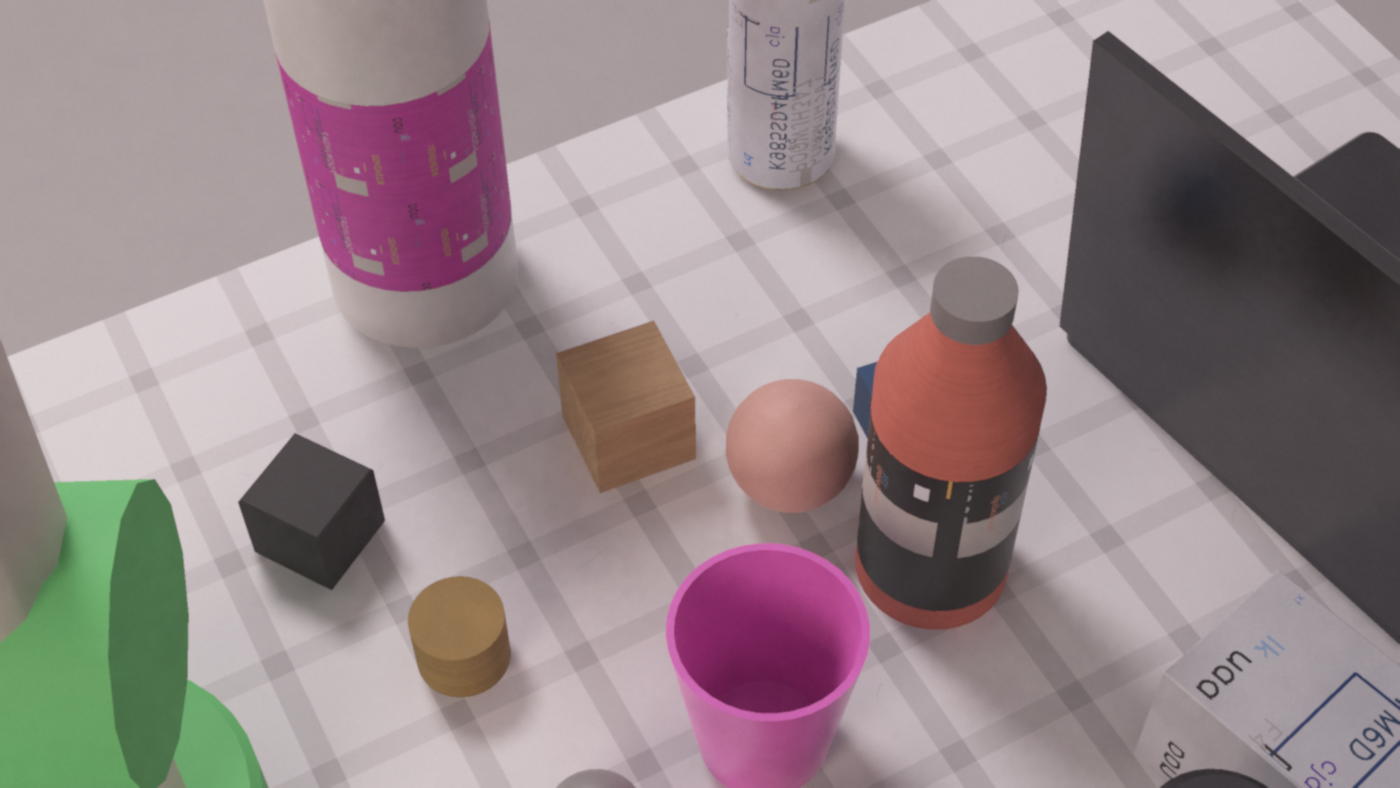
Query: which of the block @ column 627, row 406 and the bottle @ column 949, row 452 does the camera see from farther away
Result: The block
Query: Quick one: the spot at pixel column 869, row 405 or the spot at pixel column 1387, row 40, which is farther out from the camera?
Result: The spot at pixel column 1387, row 40
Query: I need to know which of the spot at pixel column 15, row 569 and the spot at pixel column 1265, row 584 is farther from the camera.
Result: The spot at pixel column 1265, row 584
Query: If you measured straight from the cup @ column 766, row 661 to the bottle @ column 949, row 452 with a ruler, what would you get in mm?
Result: Approx. 129 mm
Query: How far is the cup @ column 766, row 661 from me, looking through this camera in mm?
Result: Approx. 805 mm
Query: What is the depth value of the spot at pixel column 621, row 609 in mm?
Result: Approx. 839 mm
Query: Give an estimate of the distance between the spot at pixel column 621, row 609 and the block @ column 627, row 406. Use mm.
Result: Approx. 85 mm
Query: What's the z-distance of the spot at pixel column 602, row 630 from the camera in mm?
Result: Approx. 833 mm
